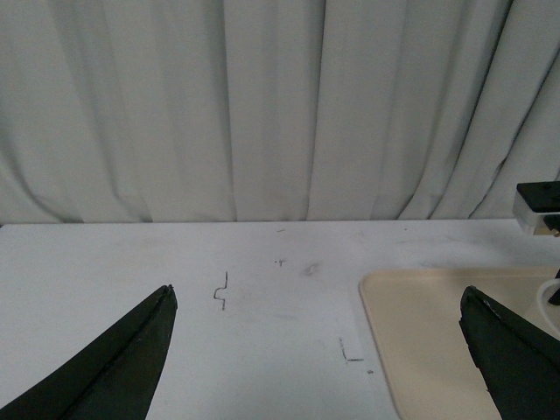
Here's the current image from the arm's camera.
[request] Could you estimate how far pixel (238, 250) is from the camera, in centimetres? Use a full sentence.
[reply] Measured from the camera, pixel (238, 250) is 54 centimeters away.
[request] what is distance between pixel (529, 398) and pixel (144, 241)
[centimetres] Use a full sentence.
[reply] Between pixel (529, 398) and pixel (144, 241), the distance is 55 centimeters.
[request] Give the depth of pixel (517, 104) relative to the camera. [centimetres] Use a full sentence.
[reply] The camera sees pixel (517, 104) at a depth of 48 centimeters.
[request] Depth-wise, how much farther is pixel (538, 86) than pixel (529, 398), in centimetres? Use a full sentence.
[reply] Pixel (538, 86) is farther from the camera than pixel (529, 398) by 40 centimeters.
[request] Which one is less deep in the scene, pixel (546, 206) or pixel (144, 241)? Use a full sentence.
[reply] Comparing how far pixel (546, 206) and pixel (144, 241) are from the camera, the nearer is pixel (546, 206).
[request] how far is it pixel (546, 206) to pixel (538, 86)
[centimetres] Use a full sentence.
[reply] The distance separating pixel (546, 206) and pixel (538, 86) is roughly 26 centimeters.
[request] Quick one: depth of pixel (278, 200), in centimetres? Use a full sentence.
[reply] Pixel (278, 200) sits 57 centimeters from the camera.
